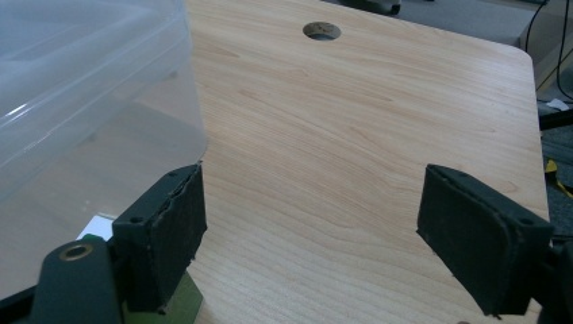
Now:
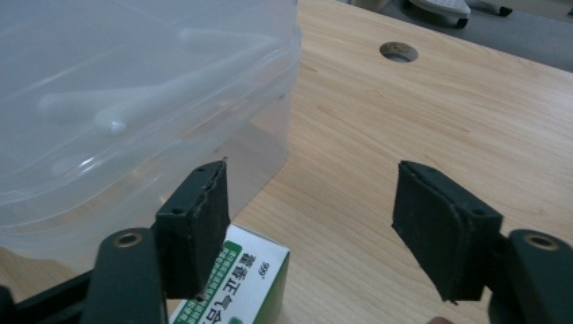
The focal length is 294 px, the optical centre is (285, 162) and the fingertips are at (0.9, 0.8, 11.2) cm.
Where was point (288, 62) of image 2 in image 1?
[175, 37]
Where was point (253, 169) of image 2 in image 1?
[153, 156]
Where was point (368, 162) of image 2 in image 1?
[293, 141]
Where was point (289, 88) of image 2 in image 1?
[181, 64]
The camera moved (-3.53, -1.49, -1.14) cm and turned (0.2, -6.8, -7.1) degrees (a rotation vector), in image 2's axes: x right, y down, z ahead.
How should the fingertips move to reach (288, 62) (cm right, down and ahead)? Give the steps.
Match in image 1: (175, 37)
Lens distortion: small
Corrected for the turn = (175, 37) rotated by (-0.2, 6.8, 7.1) degrees = (229, 32)
Parallax in x = 229 − 288 = -59 px
Pixels from centre = 229 − 285 = -56 px
Depth = (focal length × move right − pixels from centre × move ahead) ÷ parallax = (294 × (-3.53) − (-56) × (-1.14)) ÷ (-59) = (-1037.82 − 63.84) ÷ (-59) = -1101.66 ÷ (-59) = 18.7 cm
Right of the camera = (x − centre x) × depth ÷ focal length = (288 − 285) × 18.7 ÷ 294 = 0.2 cm
Down from the camera = (y − centre y) × depth ÷ focal length = (62 − 162) × 18.7 ÷ 294 = -6.4 cm
Offset = (right, down, depth) − fingertips = (0.2, -6.4, 18.7) − (0.9, 0.8, 11.2) = (-0.7, -7.2, 7.5) cm
Between the fingers? no
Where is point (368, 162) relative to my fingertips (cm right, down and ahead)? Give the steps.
Match in image 1: (293, 141)
Lens distortion: small
Corrected for the turn = (293, 141) rotated by (-0.2, 6.8, 7.1) degrees = (331, 145)
Parallax in x = 331 − 368 = -37 px
Pixels from centre = 331 − 285 = 46 px
Depth = (focal length × move right − pixels from centre × move ahead) ÷ parallax = (294 × (-3.53) − 46 × (-1.14)) ÷ (-37) = (-1037.82 − (-52.44)) ÷ (-37) = -985.38 ÷ (-37) = 26.6 cm
Right of the camera = (x − centre x) × depth ÷ focal length = (368 − 285) × 26.6 ÷ 294 = 7.5 cm
Down from the camera = (y − centre y) × depth ÷ focal length = (162 − 162) × 26.6 ÷ 294 = 0.0 cm
Offset = (right, down, depth) − fingertips = (7.5, 0.0, 26.6) − (0.9, 0.8, 11.2) = (6.6, -0.8, 15.4) cm
Between the fingers? no
